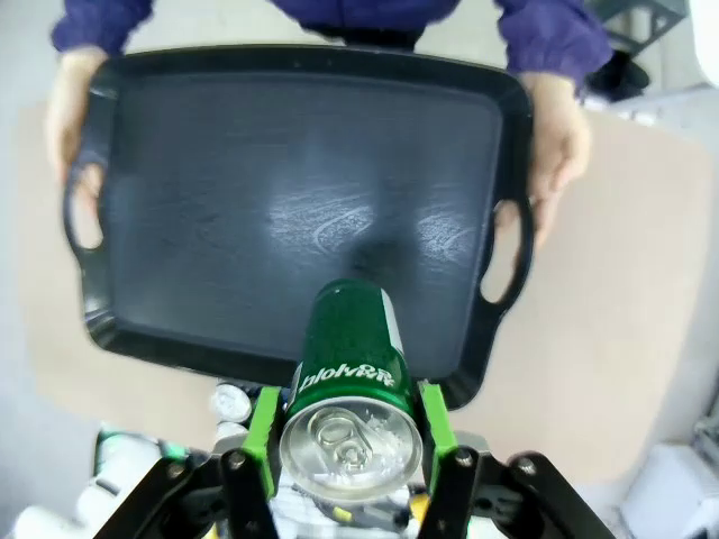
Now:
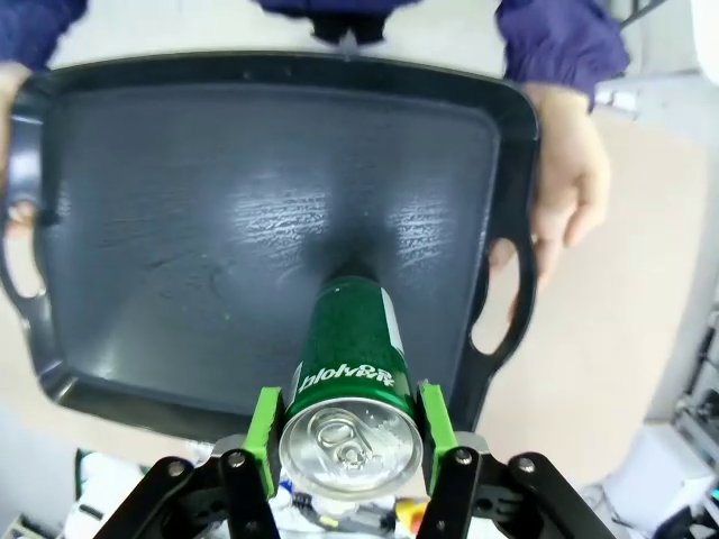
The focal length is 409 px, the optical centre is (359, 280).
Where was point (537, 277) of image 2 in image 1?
[535, 232]
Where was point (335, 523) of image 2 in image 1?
[348, 517]
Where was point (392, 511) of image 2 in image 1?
[406, 505]
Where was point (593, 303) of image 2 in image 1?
[601, 291]
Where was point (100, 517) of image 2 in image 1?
[114, 495]
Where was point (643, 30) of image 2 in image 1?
[660, 51]
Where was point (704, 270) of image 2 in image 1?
out of view
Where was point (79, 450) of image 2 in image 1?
[100, 434]
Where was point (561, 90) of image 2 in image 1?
[550, 76]
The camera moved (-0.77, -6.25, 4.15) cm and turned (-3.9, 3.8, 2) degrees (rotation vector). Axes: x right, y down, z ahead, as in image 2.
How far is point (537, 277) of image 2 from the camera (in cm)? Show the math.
Same point in image 1: (535, 232)
Lens distortion: too large to triangulate
Depth by eye ≈ 26.6 cm
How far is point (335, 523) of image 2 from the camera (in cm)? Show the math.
Same point in image 1: (348, 517)
Lens distortion: too large to triangulate
Depth by eye ≈ 75.2 cm
